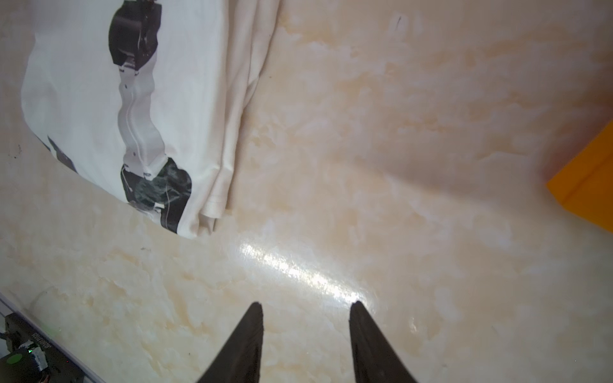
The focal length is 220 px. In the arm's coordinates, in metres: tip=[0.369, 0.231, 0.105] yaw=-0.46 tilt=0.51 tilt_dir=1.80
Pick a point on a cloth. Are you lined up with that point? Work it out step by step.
Cloth: at (214, 35)
Where the gripper would land: (338, 246)
Offset right in the image ≈ -0.079 m
Offset up in the image ≈ 0.146 m
Image right, in the arm's axes = (cos(yaw), sin(yaw)) = (cos(-0.46), sin(-0.46)) = (0.896, -0.444)
Image up, in the arm's axes = (-sin(yaw), cos(yaw)) = (0.444, 0.896)
Move = offset right × image right + offset up × image up = -0.079 × (0.896, -0.444) + 0.146 × (0.444, 0.896) = (-0.006, 0.166) m
New position = tip + move = (0.369, 0.231) + (-0.006, 0.166) = (0.363, 0.397) m
Distance to move = √((-0.006)² + 0.166²) = 0.166 m
Lined up (within 0.02 m)? 0.166 ≥ 0.02, so no
